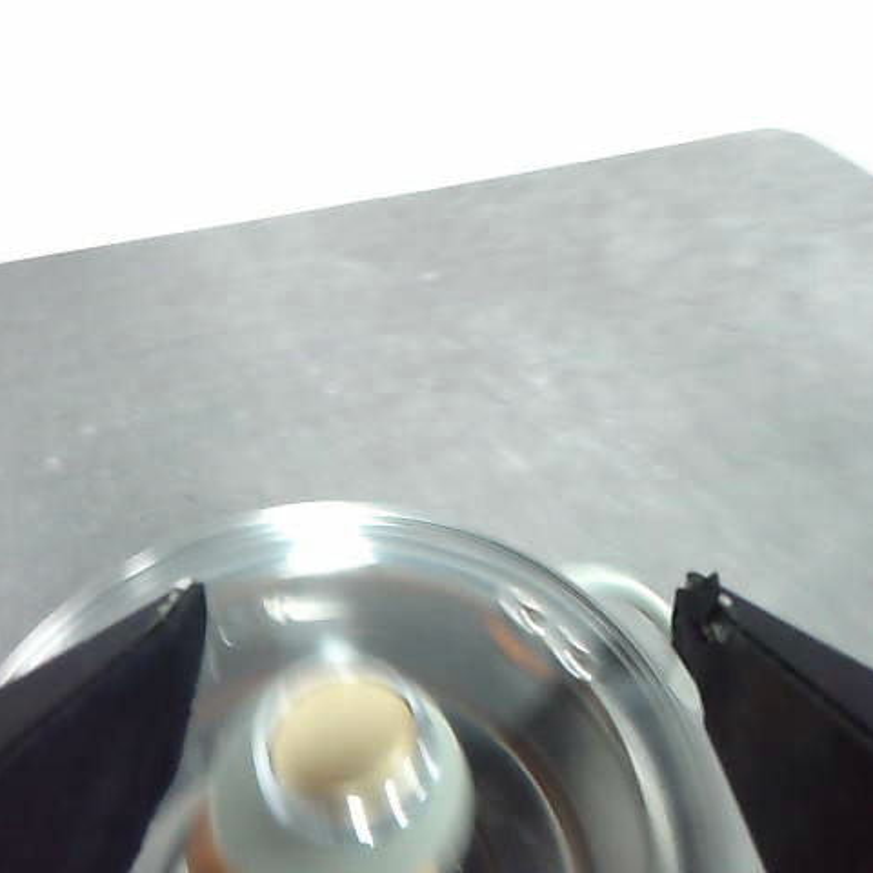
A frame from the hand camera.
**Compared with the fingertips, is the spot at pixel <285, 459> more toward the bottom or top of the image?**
top

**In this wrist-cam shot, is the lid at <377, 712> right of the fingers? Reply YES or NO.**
NO

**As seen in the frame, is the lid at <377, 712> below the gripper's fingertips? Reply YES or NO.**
YES

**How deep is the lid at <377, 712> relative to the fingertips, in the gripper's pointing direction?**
~0.063 meters

